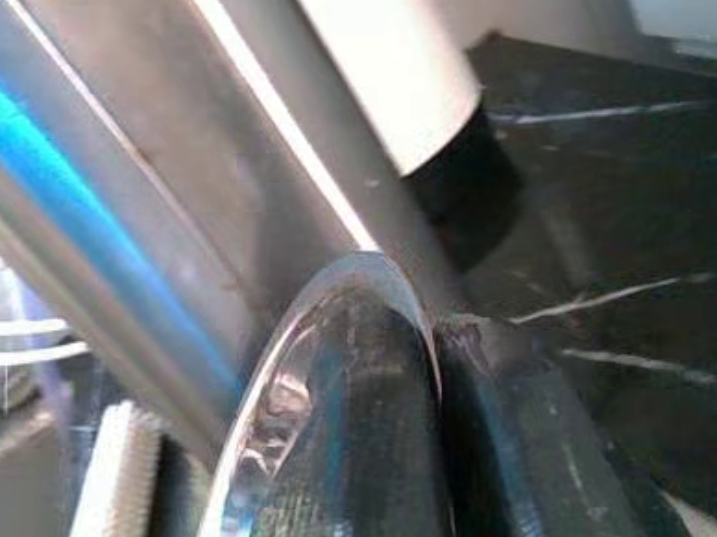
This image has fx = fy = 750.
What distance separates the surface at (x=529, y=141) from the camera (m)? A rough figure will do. 0.38 meters
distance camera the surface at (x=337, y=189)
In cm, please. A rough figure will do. 20 centimeters
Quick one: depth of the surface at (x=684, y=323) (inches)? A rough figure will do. 9 inches
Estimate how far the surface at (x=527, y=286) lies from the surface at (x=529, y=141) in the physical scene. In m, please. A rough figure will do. 0.12 meters
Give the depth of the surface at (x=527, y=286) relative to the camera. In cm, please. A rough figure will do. 29 centimeters
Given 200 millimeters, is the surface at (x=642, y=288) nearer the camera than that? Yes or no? No
